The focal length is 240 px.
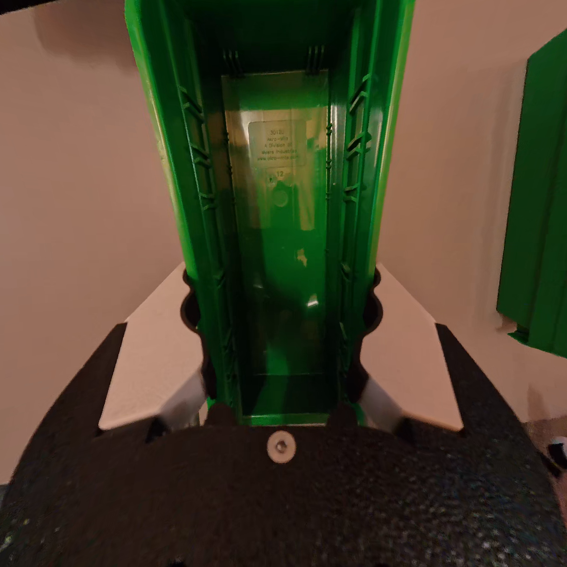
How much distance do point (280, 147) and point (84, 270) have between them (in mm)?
291

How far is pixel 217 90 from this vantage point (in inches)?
6.05

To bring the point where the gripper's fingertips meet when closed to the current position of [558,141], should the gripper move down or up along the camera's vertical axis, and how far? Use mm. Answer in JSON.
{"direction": "up", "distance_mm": 110}

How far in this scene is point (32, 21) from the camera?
0.741 ft

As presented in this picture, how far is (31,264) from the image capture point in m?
0.29

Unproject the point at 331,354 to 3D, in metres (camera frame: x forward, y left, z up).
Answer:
(0.191, -0.039, -0.057)

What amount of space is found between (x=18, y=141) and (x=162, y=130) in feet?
0.98

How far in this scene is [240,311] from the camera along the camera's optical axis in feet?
0.61

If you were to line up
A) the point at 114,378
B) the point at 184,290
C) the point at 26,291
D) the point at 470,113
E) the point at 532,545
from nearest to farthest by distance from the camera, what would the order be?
the point at 532,545
the point at 114,378
the point at 184,290
the point at 470,113
the point at 26,291

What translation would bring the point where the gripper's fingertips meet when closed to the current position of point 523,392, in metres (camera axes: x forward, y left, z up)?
(0.186, -0.342, -0.169)

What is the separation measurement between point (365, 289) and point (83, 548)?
11.5 cm

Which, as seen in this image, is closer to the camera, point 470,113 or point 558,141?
point 558,141

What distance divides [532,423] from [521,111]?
42.1 centimetres

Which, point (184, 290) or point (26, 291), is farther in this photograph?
point (26, 291)

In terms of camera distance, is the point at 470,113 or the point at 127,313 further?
the point at 127,313

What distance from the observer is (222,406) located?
0.198 feet

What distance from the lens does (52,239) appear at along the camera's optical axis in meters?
0.29

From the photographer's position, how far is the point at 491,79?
0.23 metres

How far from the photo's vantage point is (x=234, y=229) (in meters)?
0.17

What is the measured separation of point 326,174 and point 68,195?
0.960ft

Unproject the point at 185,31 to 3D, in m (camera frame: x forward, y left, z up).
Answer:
(0.114, 0.047, 0.121)

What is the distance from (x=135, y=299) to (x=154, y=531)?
318mm

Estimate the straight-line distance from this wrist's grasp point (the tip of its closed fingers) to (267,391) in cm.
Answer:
12.6

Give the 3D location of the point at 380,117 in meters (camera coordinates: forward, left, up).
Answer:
(0.099, -0.040, 0.069)

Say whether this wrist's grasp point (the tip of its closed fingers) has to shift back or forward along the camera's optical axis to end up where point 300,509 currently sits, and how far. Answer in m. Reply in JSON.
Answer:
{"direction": "back", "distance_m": 0.111}

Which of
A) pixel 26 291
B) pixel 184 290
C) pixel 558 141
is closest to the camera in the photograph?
pixel 184 290

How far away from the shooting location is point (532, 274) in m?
0.25
